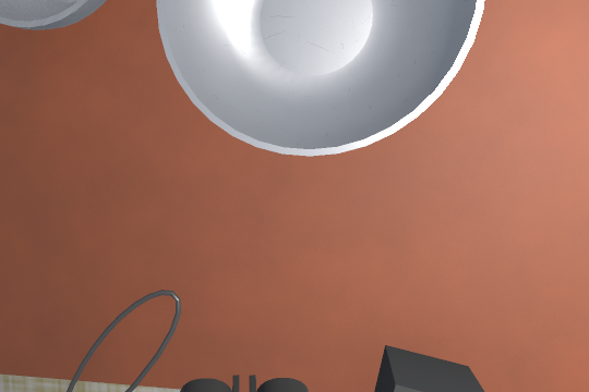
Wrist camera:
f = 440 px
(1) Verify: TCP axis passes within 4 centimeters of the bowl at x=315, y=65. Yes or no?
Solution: No.
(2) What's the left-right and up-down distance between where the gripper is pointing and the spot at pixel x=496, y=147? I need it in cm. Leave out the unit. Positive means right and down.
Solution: (12.4, -2.0)
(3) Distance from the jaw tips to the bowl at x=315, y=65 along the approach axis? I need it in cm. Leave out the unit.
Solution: 15.3
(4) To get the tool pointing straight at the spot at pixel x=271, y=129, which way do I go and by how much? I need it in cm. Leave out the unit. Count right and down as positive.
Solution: (1.3, -3.1)
